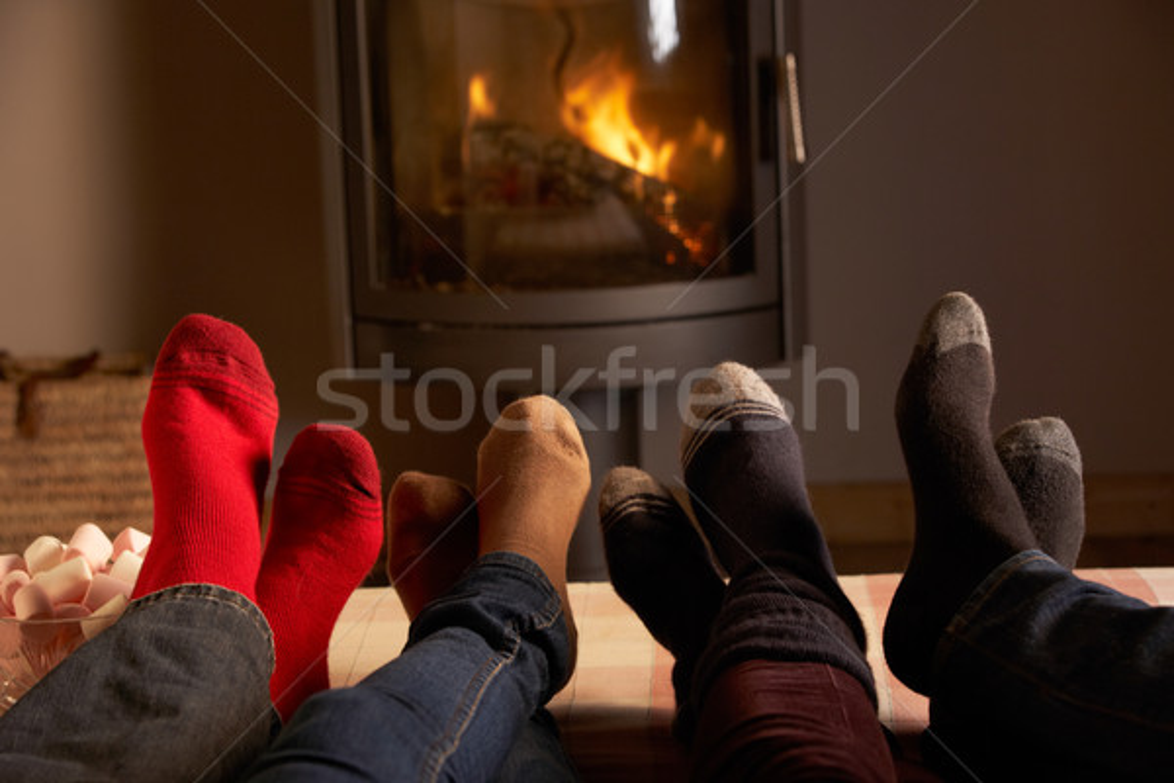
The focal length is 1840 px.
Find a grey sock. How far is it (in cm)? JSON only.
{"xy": [1047, 482], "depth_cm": 121.4}
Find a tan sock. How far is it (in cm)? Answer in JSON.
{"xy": [533, 486], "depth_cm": 129.7}
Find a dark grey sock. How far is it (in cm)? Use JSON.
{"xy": [948, 486], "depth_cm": 112.2}
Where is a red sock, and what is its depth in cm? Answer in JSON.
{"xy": [316, 551], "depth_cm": 118.9}
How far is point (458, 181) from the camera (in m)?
1.71
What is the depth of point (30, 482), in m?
1.90
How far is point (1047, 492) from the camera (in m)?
1.21
